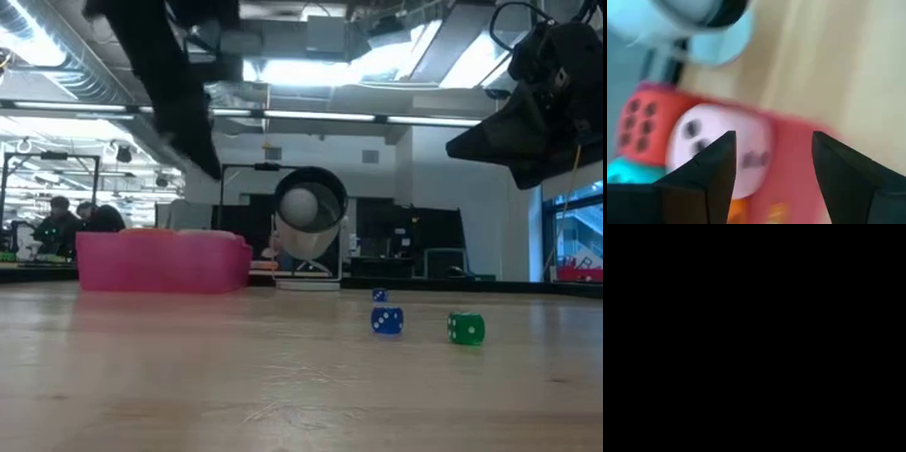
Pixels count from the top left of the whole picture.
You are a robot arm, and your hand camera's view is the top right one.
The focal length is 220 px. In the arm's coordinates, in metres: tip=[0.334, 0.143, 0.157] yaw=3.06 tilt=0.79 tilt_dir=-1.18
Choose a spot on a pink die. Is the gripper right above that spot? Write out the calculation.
Pink die: pixel (749, 137)
Spot straight below the gripper: (821, 162)
Gap right in the image ~ -0.061 m
Gap up in the image ~ 0.023 m
Image right, in the arm's axes = (cos(yaw), sin(yaw)) = (cos(3.06), sin(3.06)) = (-0.997, 0.082)
Image up, in the arm's axes = (-sin(yaw), cos(yaw)) = (-0.082, -0.997)
Move = gap right * image right + gap up * image up = -0.061 * (-0.997, 0.082) + 0.023 * (-0.082, -0.997) = (0.059, -0.028) m
New position = tip + move = (0.334, 0.143) + (0.059, -0.028) = (0.393, 0.115) m
Distance to move = sqrt(0.059**2 + (-0.028)**2) = 0.065 m
Lined up (within 0.02 m)? 0.065 >= 0.02, so no
